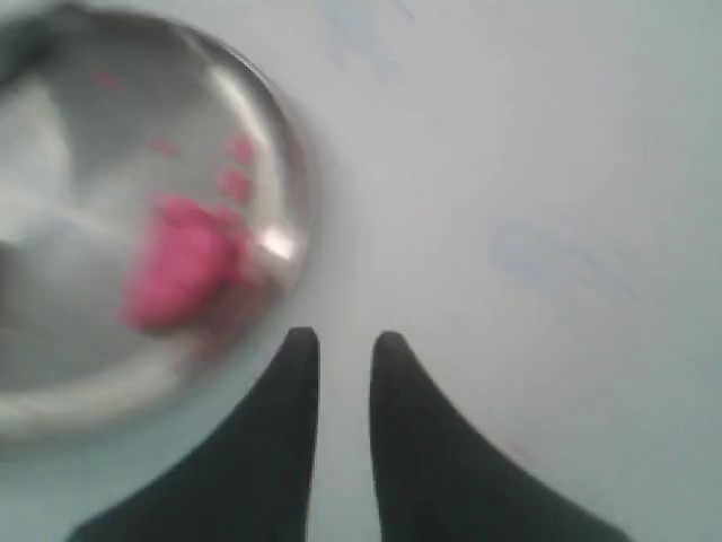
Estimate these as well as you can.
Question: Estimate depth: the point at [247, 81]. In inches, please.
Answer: 13.8 inches.

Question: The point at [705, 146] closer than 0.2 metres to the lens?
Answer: Nope.

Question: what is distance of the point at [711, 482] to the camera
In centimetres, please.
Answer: 32.6 centimetres.

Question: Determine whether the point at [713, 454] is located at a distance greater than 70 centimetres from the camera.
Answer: Nope.

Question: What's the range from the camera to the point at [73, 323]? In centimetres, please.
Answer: 28.8 centimetres.

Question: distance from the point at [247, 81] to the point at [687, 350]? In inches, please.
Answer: 12.5 inches.

